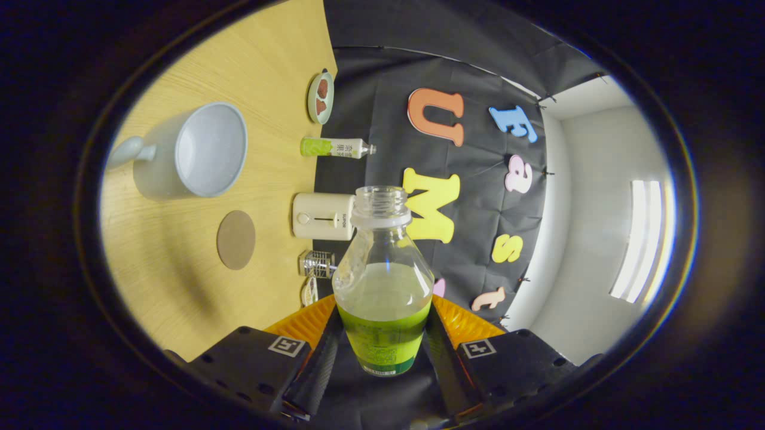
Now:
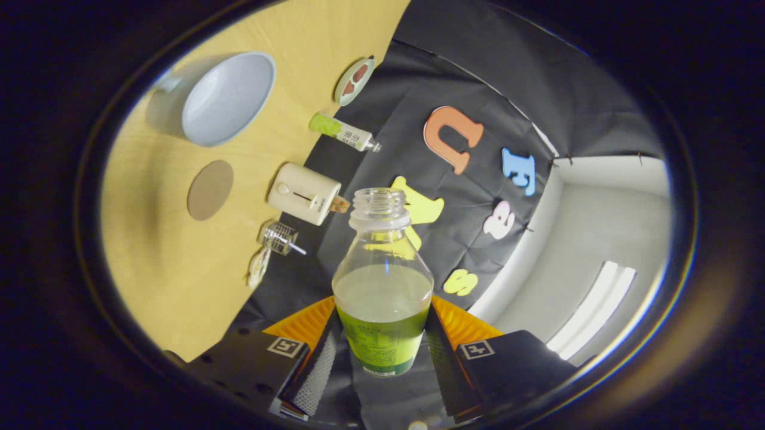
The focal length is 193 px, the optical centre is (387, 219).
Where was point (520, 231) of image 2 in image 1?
[542, 177]
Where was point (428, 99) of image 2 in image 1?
[398, 88]
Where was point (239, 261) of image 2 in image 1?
[291, 296]
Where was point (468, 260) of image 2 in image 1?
[506, 224]
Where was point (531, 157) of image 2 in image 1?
[517, 107]
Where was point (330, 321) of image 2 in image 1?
on the gripper
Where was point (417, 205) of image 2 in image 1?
[434, 188]
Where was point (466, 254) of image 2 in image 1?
[501, 218]
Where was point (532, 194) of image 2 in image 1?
[536, 140]
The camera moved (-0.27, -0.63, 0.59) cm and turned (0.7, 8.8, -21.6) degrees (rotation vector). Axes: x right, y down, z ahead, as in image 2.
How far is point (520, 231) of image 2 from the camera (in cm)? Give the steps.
Same point in image 1: (542, 177)
Lens distortion: too large to triangulate
Estimated depth ≈ 102.1 cm
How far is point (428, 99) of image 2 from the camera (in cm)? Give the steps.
Same point in image 1: (398, 88)
Lens distortion: too large to triangulate
Estimated depth ≈ 65.2 cm
